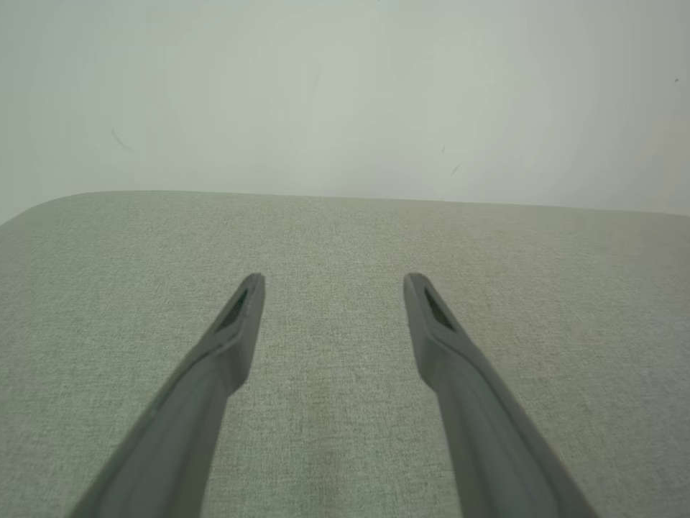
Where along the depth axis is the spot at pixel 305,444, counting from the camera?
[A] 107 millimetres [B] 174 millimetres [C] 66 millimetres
[B]
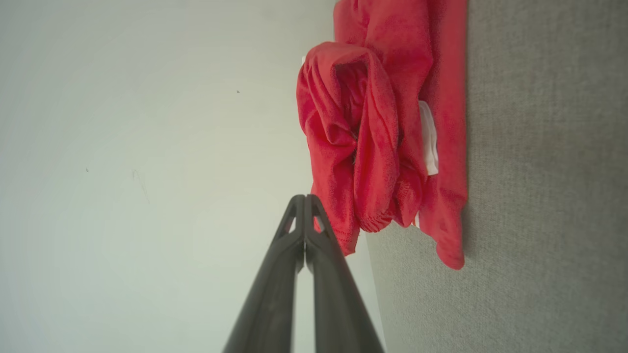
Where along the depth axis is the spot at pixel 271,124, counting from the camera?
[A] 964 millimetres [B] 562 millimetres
[B]
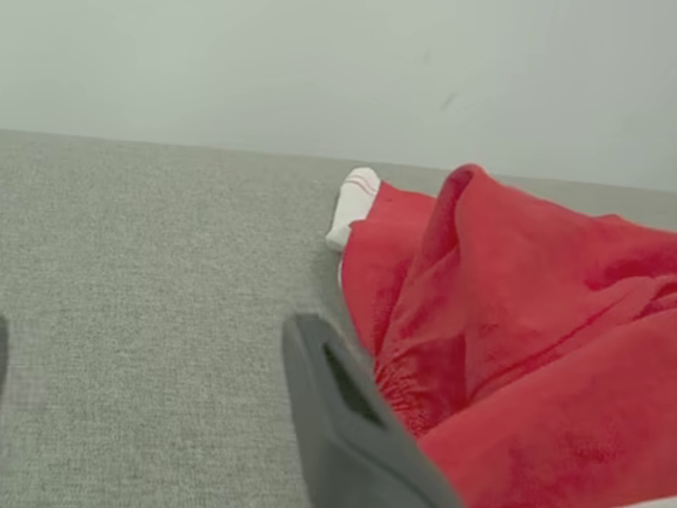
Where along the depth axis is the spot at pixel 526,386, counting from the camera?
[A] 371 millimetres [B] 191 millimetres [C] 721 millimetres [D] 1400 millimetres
[B]
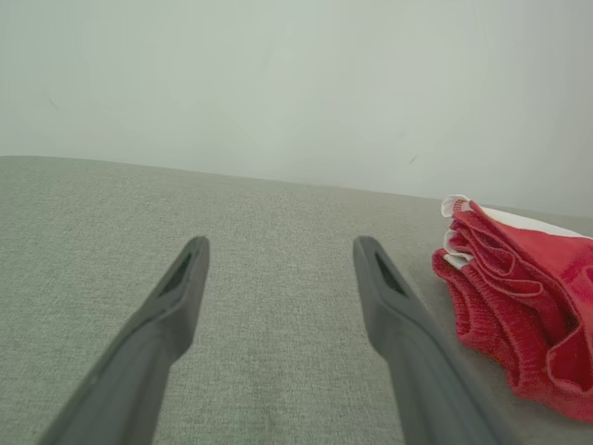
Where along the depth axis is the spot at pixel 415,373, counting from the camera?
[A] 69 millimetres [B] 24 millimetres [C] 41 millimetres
[A]
